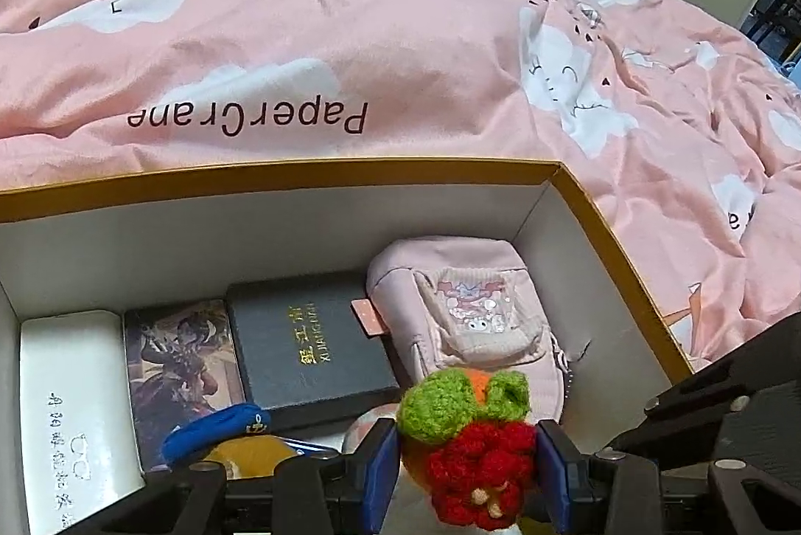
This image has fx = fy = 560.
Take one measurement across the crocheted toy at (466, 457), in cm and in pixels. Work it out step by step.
True span ≈ 4.3 cm
Edges: (466, 369), (466, 525)
Apparent span = 525 − 369 = 156 px
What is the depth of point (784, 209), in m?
0.502
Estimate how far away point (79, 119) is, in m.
0.287
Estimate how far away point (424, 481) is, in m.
0.145
